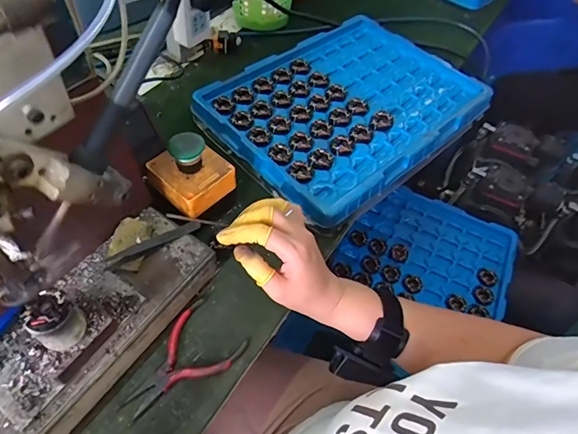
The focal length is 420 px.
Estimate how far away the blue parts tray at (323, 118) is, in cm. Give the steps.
Edges: (191, 110), (491, 91)
Physical size across the view ≈ 44.1 cm
Apparent size = √((491 - 191)² + (110 - 91)²) = 301 px
Distance = focal length · physical size / apparent size = 420 · 44.1 / 301 = 61.5 cm
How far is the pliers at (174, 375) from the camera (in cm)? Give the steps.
Edges: (119, 408), (248, 340)
Physical size across the view ≈ 13.7 cm
Apparent size = √((248 - 119)² + (408 - 340)²) = 146 px
Distance = focal length · physical size / apparent size = 420 · 13.7 / 146 = 39.4 cm
